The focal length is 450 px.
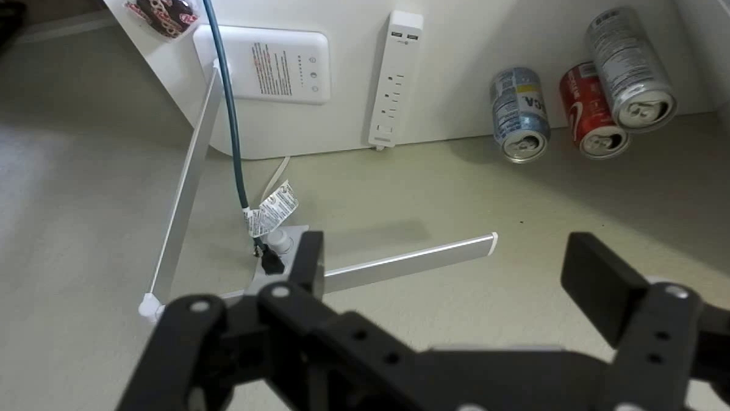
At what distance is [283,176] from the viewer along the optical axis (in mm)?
750

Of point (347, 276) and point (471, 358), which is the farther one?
point (347, 276)

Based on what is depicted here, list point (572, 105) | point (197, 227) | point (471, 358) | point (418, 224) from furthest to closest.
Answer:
point (197, 227) → point (418, 224) → point (572, 105) → point (471, 358)

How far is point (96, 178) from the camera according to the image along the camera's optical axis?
0.861 meters

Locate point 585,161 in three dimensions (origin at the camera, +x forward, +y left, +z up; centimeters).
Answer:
(62.0, -30.2, 6.1)

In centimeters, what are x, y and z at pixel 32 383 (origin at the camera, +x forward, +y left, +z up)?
(60.8, 45.7, -24.5)

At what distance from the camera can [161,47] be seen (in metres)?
0.617

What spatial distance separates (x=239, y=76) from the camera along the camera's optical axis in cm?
63.3

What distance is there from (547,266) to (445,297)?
0.416 feet

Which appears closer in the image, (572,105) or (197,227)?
(572,105)

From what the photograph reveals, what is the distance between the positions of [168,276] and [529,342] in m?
0.381

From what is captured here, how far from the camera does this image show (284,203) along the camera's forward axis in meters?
0.634

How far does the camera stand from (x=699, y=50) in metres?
0.514

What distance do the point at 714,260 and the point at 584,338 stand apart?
0.565ft

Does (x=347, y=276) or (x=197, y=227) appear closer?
(x=347, y=276)

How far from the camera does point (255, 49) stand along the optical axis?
59.3 centimetres

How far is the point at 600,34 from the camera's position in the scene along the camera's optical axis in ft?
1.675

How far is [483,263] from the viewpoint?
0.563 meters

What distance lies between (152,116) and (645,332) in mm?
1022

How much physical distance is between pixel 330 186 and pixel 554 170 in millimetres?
329

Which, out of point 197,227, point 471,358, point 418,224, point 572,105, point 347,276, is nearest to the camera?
point 471,358

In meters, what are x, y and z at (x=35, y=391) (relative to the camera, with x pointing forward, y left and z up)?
(0.600, 0.447, -0.252)

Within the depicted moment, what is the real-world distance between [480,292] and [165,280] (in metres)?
0.351
